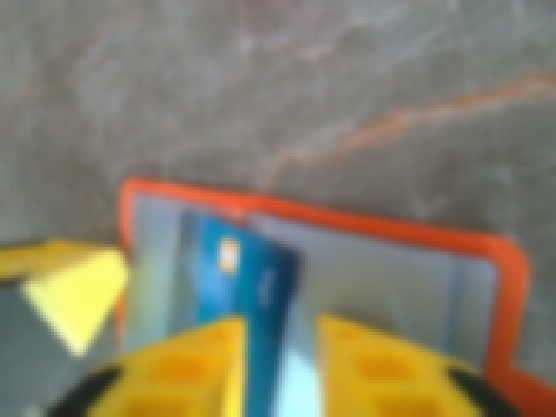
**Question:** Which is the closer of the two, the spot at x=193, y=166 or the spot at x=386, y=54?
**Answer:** The spot at x=386, y=54

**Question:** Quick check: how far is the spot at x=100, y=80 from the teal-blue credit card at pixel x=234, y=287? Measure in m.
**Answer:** 0.117 m

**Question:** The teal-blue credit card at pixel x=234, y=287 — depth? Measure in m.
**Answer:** 0.110 m

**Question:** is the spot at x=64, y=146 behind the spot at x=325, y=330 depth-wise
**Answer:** Yes

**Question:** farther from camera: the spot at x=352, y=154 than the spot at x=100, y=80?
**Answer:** No

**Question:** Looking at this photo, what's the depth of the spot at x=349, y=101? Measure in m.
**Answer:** 0.099 m

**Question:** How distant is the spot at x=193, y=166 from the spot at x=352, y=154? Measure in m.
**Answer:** 0.063 m

